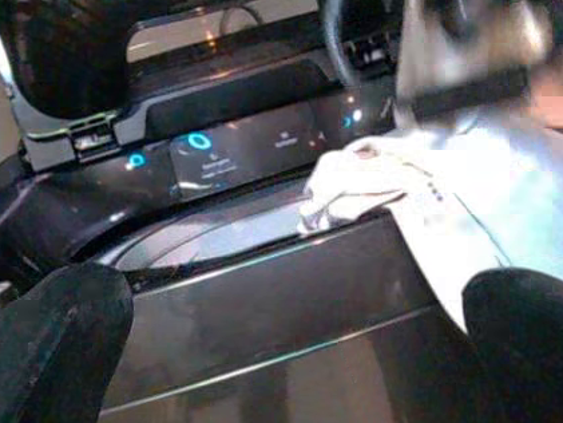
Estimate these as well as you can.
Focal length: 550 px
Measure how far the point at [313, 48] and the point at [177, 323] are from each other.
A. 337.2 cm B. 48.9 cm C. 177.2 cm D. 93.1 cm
B.
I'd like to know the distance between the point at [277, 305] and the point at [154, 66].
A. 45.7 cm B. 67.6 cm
A.
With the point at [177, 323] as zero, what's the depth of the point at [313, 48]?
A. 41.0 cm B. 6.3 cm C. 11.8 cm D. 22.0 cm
A.
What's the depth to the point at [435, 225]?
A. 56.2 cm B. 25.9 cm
B.
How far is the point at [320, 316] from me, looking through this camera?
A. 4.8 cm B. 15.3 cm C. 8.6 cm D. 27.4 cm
D.
